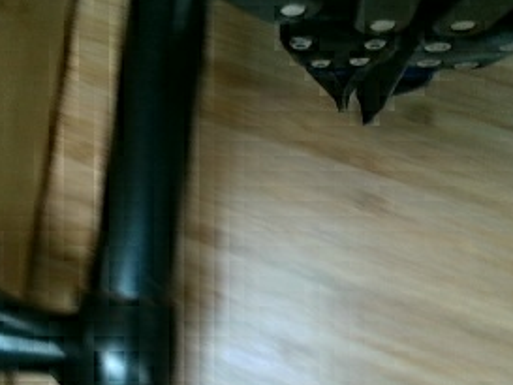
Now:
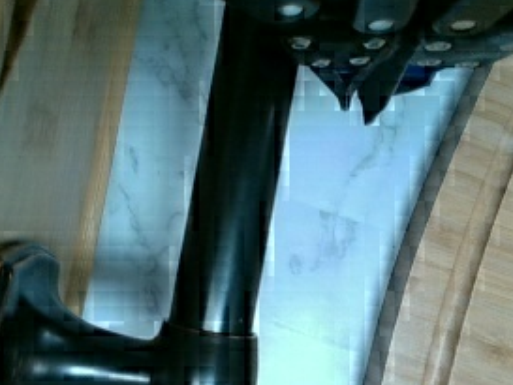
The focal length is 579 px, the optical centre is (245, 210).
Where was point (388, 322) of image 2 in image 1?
out of view
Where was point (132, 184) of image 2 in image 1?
out of view
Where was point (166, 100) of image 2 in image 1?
out of view
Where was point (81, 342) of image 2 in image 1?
moved
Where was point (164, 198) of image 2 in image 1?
out of view
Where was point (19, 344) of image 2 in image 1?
moved
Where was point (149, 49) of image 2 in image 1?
out of view
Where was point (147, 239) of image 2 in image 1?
out of view
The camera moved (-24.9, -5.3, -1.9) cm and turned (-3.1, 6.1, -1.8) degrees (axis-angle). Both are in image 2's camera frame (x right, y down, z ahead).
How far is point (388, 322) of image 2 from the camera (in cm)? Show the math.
Match in image 1: out of view, so can't triangulate
Estimated depth: about 22.2 cm
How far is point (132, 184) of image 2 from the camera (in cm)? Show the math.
Match in image 1: out of view, so can't triangulate
Estimated depth: about 22.7 cm
